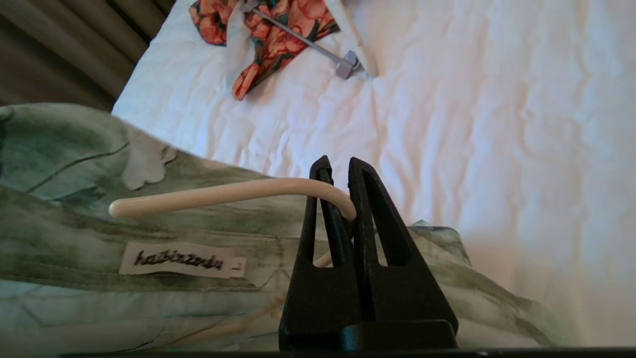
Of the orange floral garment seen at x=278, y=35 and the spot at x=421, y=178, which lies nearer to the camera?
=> the spot at x=421, y=178
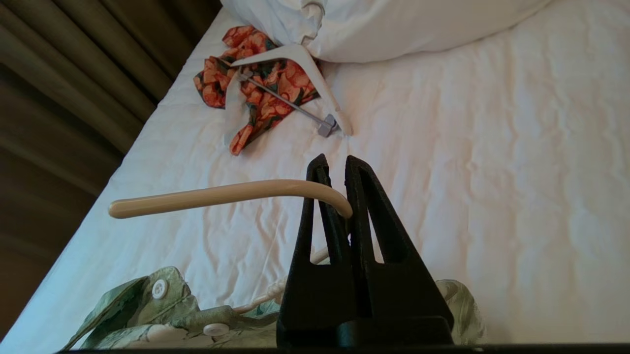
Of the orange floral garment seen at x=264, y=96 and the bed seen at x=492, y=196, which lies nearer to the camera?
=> the bed
